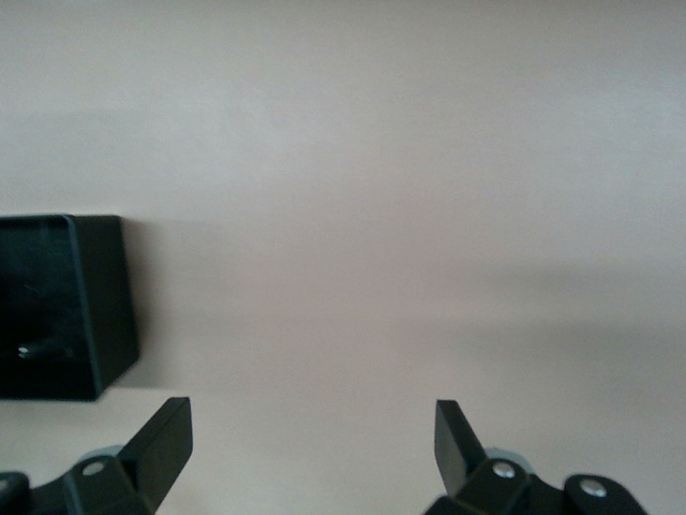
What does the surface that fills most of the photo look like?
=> It is a plain, pale, off-white surface with a slight sheen.
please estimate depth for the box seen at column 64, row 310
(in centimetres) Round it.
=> Roughly 60 centimetres
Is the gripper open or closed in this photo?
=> It is open.
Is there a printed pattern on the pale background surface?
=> No, the surface is plain, with only soft shadows and faint reflections visible on it.
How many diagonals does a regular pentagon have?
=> A regular pentagon has five diagonals.
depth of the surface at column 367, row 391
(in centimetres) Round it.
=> Roughly 58 centimetres
